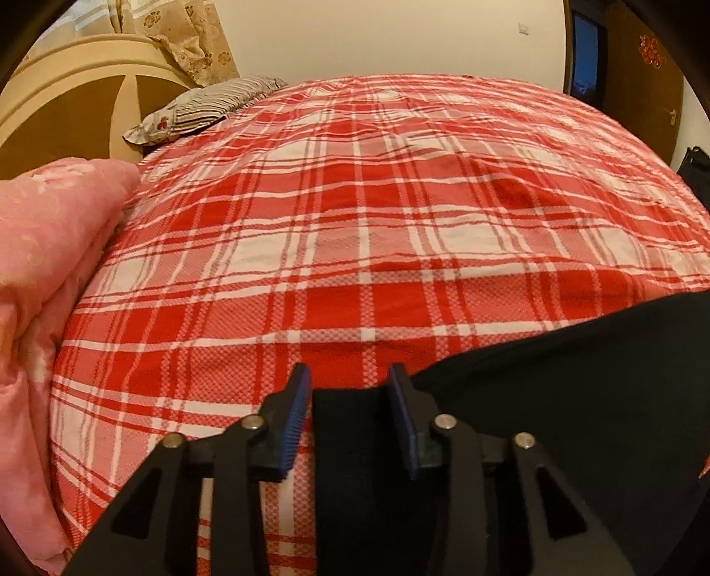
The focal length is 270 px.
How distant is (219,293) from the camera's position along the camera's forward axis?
0.578 ft

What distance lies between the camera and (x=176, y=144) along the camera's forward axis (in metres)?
0.50

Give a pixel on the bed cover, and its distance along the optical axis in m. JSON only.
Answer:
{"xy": [355, 222], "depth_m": 0.203}

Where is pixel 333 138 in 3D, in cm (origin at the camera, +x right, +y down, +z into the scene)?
(-1.7, -21.4, 30.7)

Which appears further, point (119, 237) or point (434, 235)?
point (119, 237)

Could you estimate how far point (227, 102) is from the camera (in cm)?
57.7

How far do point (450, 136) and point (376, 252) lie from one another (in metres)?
0.23

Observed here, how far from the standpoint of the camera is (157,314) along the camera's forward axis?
173 millimetres

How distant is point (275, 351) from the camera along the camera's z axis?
0.14 metres

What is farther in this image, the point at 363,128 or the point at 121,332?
the point at 363,128

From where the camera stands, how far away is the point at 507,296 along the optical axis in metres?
0.14

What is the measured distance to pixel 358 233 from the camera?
0.19m

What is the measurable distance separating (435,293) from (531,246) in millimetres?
94

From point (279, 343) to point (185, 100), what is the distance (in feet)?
2.96

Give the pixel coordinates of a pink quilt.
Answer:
[48,248]

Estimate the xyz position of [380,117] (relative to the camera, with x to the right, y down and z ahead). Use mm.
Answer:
(54, -292, 355)

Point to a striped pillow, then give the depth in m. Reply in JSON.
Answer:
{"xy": [199, 106], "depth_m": 0.535}

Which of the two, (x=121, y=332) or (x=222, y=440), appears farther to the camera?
(x=121, y=332)

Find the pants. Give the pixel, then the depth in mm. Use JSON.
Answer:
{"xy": [554, 399], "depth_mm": 102}

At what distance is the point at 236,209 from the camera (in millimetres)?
236

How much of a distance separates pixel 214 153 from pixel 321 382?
40.7 centimetres
